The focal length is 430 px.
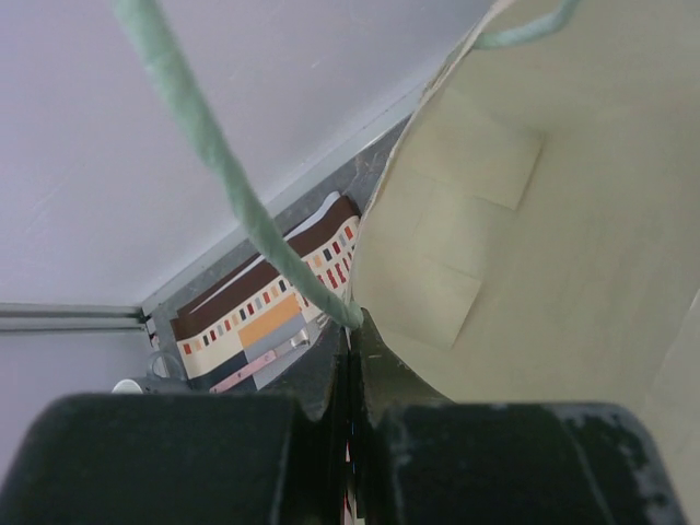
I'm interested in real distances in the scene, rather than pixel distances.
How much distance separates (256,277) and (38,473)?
0.499m

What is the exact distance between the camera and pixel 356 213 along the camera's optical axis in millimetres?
454

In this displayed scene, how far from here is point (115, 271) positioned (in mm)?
545

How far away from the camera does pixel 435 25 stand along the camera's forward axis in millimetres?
398

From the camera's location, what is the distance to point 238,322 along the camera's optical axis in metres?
0.526

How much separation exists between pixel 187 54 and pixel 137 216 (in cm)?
21.1

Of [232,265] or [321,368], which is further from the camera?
[232,265]

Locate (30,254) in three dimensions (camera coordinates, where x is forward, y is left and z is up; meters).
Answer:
(0.452, 0.348, 0.011)

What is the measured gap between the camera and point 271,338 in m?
0.498

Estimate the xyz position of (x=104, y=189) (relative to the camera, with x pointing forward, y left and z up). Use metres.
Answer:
(0.414, 0.245, 0.072)

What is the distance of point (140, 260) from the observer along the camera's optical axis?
548 mm

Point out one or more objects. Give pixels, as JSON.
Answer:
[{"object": "bag handle", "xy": [219, 164]}]

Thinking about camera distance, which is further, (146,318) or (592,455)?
(146,318)

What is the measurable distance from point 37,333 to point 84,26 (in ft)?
1.390

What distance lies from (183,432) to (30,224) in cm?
49.2

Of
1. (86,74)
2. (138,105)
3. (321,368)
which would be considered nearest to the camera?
(321,368)

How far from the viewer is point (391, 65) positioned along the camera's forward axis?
0.421 metres

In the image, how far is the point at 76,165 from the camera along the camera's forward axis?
14.75 inches
